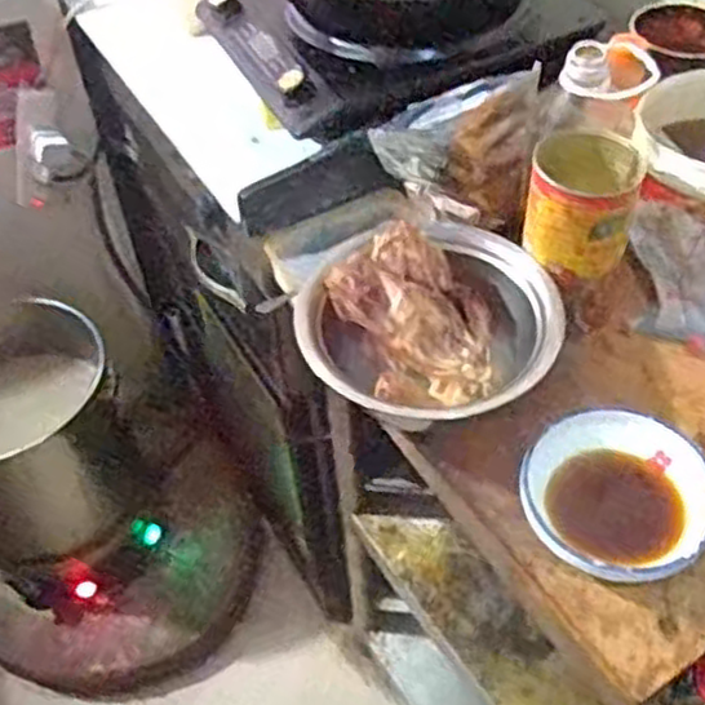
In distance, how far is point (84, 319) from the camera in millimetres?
1531

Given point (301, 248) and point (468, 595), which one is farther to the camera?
point (468, 595)

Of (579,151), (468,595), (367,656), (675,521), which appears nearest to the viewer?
(675,521)

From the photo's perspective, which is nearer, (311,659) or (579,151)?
(579,151)

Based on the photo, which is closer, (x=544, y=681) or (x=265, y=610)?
(x=544, y=681)

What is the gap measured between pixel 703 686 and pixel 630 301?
0.40 metres

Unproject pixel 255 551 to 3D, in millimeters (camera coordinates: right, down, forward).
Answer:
(-173, 355, 1645)

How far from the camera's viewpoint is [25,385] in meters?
1.49

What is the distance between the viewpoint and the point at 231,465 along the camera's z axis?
1618mm

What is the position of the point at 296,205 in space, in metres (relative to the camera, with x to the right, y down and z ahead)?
(-0.059, -0.154, 0.966)

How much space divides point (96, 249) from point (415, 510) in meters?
0.68

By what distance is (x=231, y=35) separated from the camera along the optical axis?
1.10m

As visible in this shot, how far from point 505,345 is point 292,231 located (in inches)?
10.16

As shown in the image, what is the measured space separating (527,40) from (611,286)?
0.29m

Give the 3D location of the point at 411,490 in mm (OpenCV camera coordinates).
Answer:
(81, 189, 1261)

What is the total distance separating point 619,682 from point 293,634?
100.1 cm

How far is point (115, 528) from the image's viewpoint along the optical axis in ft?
5.24

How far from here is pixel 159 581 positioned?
1.61 metres

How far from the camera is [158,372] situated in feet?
5.12

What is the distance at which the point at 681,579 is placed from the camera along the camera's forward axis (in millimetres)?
762

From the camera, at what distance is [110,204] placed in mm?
1468

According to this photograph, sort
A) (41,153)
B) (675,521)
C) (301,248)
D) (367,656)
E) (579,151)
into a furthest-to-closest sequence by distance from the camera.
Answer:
(367,656), (41,153), (301,248), (579,151), (675,521)

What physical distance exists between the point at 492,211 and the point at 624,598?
445 millimetres
